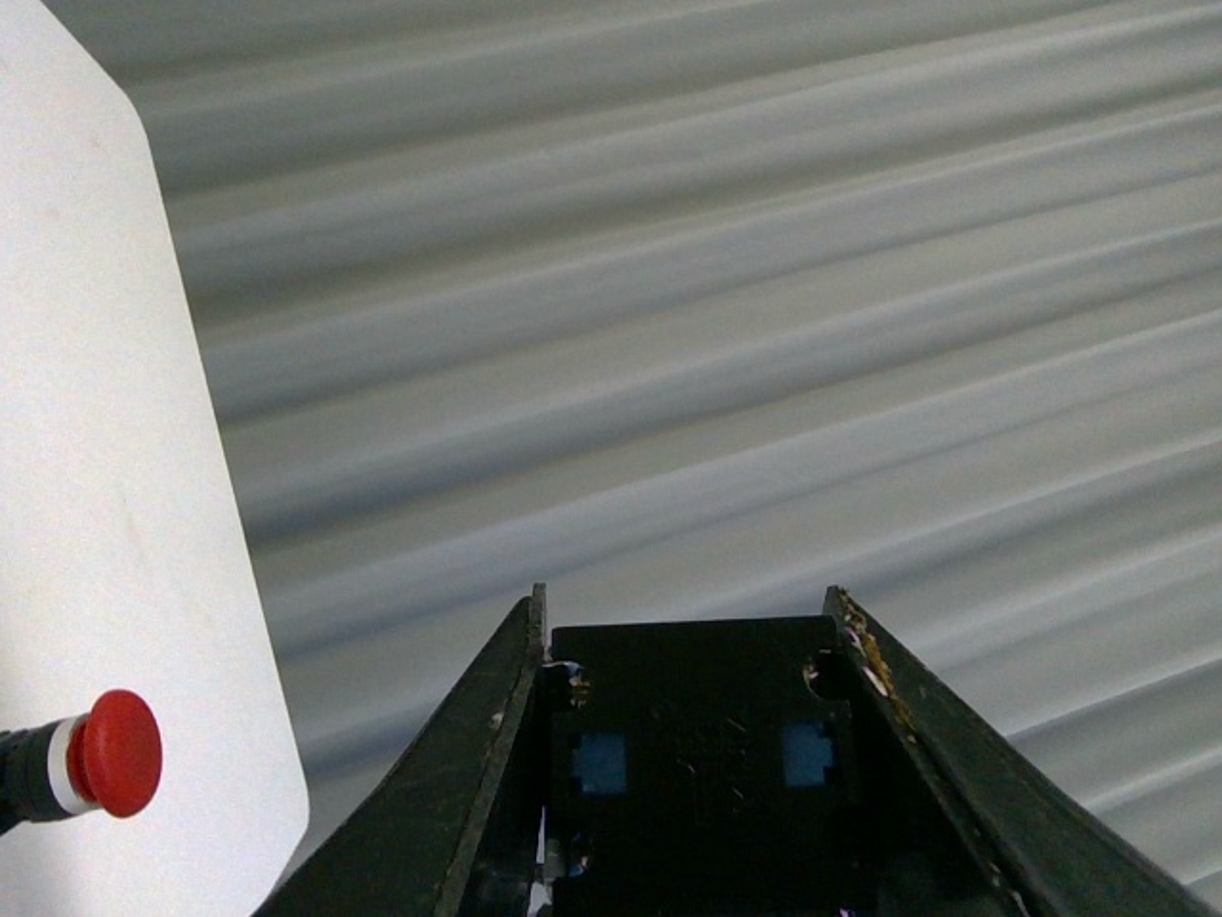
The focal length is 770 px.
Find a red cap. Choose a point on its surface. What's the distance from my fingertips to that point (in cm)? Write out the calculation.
Where the fingertips would meet: pixel (687, 608), depth ~ 10.2 cm
Red cap: pixel (117, 744), depth ~ 21.9 cm
Forward = object depth - fingertip depth = 21.9 - 10.2 = 11.7 cm
Right of the fingertips ~ -15.3 cm
Down from the fingertips ~ 6.1 cm
Distance = sqrt(forward**2 + right**2 + down**2) = sqrt(11.7**2 + (-15.3)**2 + 6.1**2) = 20.2 cm
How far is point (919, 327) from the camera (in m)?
0.98
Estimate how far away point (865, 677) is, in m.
0.08
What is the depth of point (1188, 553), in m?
1.03
